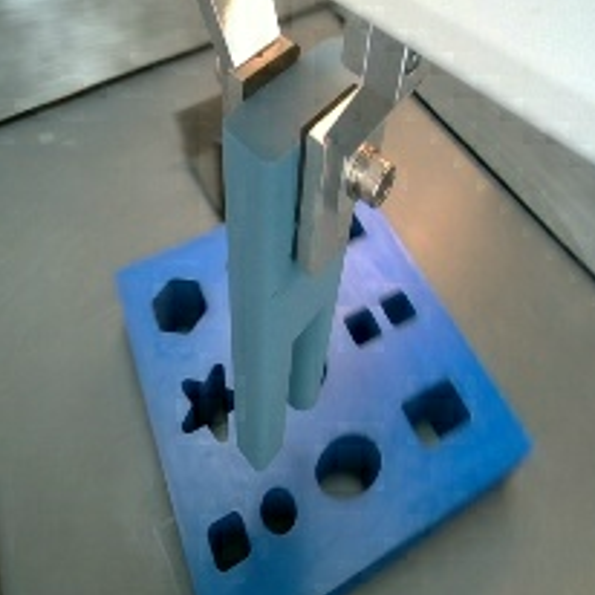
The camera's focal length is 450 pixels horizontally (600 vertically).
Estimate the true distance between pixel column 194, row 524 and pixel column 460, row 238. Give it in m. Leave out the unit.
0.340
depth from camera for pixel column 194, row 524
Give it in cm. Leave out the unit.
26.9
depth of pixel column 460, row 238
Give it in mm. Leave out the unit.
473
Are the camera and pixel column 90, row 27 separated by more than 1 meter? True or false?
false
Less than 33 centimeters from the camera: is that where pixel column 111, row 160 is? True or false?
false
